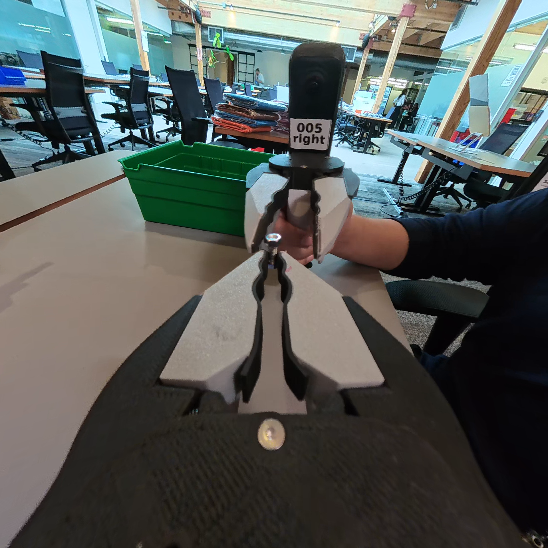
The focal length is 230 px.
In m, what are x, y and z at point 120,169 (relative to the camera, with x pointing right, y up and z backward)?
(-0.409, 0.279, -0.614)

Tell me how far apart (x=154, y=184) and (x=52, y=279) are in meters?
0.188

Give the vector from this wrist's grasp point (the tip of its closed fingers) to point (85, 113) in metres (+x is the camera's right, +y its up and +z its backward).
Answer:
(-1.980, 1.678, -2.267)

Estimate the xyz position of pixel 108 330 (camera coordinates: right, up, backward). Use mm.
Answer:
(-169, -58, -235)

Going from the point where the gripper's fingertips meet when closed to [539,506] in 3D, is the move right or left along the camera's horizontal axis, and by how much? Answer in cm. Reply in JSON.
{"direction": "right", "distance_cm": 24.3}

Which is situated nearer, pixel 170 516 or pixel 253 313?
pixel 170 516

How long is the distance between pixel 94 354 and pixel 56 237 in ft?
0.813

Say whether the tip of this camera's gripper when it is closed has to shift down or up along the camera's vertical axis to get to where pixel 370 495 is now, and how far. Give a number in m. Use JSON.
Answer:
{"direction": "down", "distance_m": 0.055}

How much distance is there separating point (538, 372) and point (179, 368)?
36.7 cm

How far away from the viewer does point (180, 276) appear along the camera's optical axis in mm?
312

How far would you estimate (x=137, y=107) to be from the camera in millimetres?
3132

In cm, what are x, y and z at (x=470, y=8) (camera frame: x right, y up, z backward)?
(393.7, 531.5, -460.6)

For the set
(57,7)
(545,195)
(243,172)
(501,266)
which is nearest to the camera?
(545,195)

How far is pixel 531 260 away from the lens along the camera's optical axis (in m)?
0.288

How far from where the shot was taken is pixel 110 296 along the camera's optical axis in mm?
270

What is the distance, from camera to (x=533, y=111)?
3751 millimetres

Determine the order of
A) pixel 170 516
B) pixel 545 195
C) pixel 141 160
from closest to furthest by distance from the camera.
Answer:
pixel 170 516 < pixel 545 195 < pixel 141 160

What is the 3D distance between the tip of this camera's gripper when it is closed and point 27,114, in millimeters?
6471

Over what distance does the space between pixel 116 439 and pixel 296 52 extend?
0.817ft

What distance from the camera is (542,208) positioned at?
11.24 inches

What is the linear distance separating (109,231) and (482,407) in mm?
581

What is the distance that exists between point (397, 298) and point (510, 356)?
0.172 meters

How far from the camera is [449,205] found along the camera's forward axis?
312.2cm

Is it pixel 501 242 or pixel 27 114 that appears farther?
pixel 27 114

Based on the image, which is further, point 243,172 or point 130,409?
point 243,172

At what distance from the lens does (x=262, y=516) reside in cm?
3.9

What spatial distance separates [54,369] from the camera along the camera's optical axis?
0.655ft
